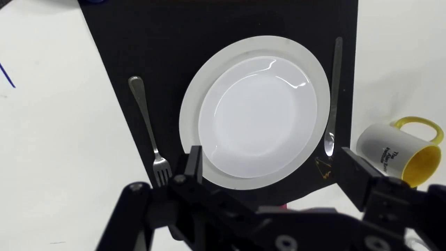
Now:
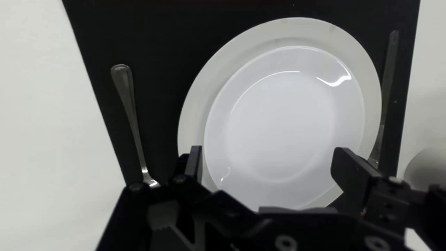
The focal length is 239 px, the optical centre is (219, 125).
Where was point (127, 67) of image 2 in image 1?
[140, 77]
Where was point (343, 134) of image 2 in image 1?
[302, 117]
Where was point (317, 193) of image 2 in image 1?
[285, 162]
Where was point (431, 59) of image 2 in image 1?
[370, 56]
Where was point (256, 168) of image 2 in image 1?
[238, 146]
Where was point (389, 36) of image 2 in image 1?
[334, 41]
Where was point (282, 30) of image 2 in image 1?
[251, 46]
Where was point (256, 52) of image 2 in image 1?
[233, 62]
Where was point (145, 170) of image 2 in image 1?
[156, 151]
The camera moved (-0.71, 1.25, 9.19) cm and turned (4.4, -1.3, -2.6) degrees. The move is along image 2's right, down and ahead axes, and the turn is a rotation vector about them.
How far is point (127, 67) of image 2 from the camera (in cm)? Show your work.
In image 1: (140, 77)
Lens distortion: small
Without the rotation = (140, 77) rotated by (-4.4, 1.3, 2.6) degrees = (149, 93)
Parallax in y = 93 - 67 = 26 px
Pixels from centre = 93 - 125 = -32 px
Depth = (focal length * move down - pixels from centre * move ahead) / parallax = (239 * 1.25 - (-32) * 9.19) / 26 = (298.75 - (-294.08)) / 26 = 592.83 / 26 = 22.8 cm
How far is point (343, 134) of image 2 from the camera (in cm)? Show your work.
In image 1: (302, 117)
Lens distortion: small
Without the rotation = (302, 117) rotated by (-4.4, 1.3, 2.6) degrees = (308, 139)
Parallax in x = 308 - 343 = -35 px
Pixels from centre = 308 - 219 = 89 px
Depth = (focal length * move right - pixels from centre * move ahead) / parallax = (239 * (-0.71) - 89 * 9.19) / (-35) = (-169.69 - 817.91) / (-35) = -987.6 / (-35) = 28.2 cm
